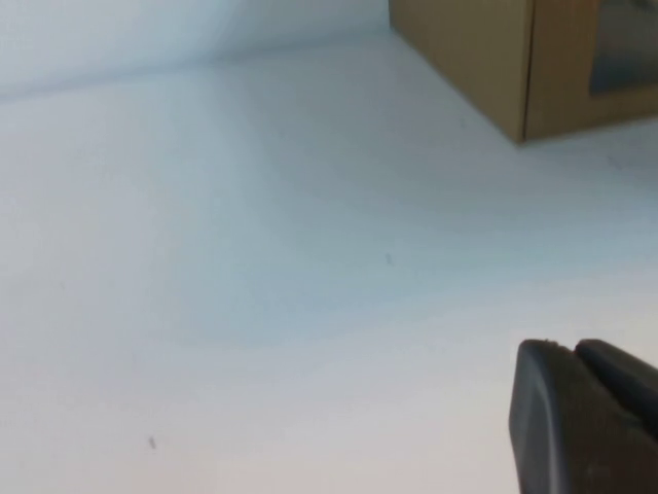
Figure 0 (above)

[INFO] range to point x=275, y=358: 31.8 cm
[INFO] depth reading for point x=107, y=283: 38.9 cm
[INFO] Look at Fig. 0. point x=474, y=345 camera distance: 31.0 cm
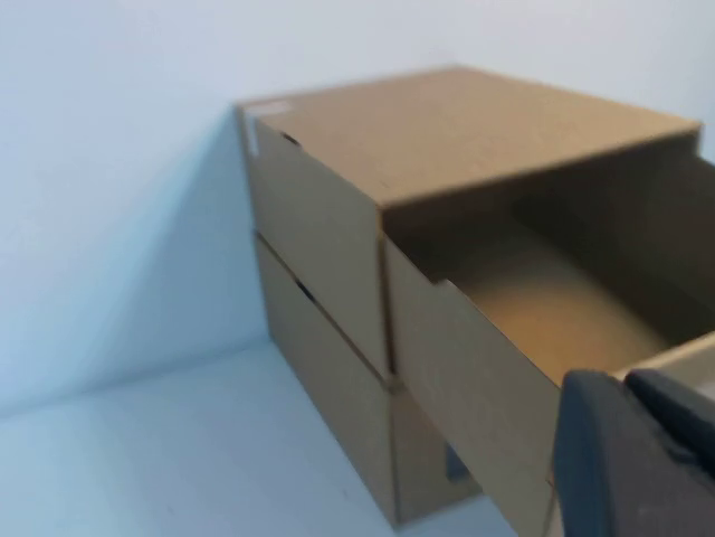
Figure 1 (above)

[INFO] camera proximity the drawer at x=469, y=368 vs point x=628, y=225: The drawer at x=469, y=368
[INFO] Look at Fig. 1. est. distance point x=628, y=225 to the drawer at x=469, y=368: 25.2 cm
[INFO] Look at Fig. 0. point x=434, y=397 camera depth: 28.7 cm
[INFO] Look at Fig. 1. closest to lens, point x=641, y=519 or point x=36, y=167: Point x=641, y=519
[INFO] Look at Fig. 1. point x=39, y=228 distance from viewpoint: 65.0 cm
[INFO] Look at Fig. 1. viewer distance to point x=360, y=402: 54.8 cm
